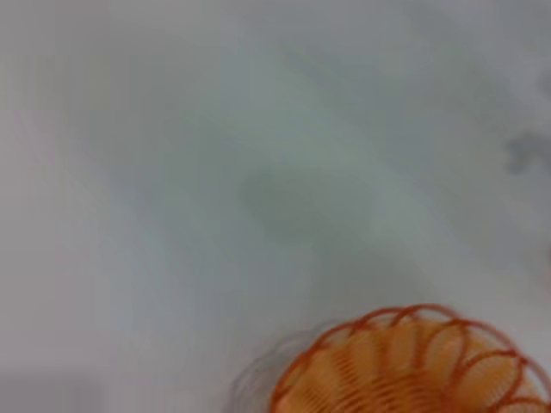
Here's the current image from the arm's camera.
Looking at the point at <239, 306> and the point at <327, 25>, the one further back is the point at <327, 25>.
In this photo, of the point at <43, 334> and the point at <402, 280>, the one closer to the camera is the point at <43, 334>.
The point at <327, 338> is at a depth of 295 millimeters.
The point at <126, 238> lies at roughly 322 millimeters from the camera.
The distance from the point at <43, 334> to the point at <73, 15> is 249 millimeters.
